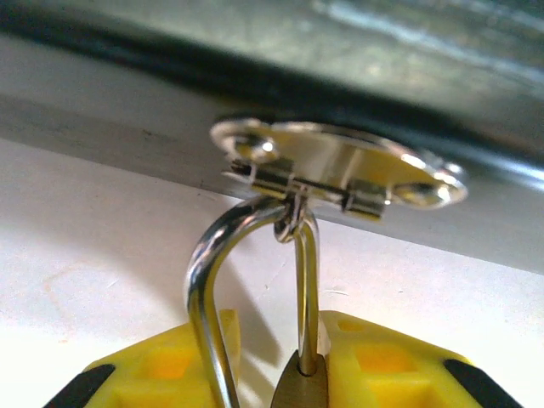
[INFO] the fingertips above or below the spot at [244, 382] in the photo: above
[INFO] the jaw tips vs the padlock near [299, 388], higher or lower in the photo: higher
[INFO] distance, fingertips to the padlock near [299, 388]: 0.8 inches
